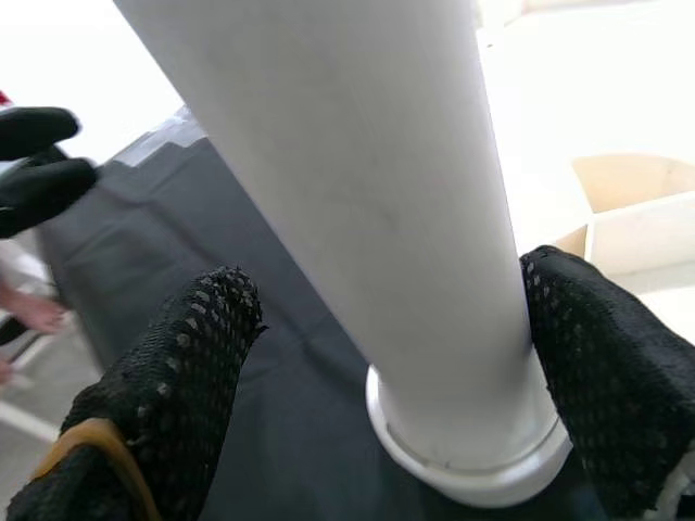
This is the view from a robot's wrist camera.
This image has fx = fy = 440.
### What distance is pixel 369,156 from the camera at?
0.059 m

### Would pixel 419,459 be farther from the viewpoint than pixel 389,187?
yes

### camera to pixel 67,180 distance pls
0.224 m

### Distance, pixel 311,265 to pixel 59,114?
0.269 m

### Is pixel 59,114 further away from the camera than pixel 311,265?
yes

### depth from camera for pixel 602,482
0.067 m

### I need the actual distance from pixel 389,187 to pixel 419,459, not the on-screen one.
0.084 m

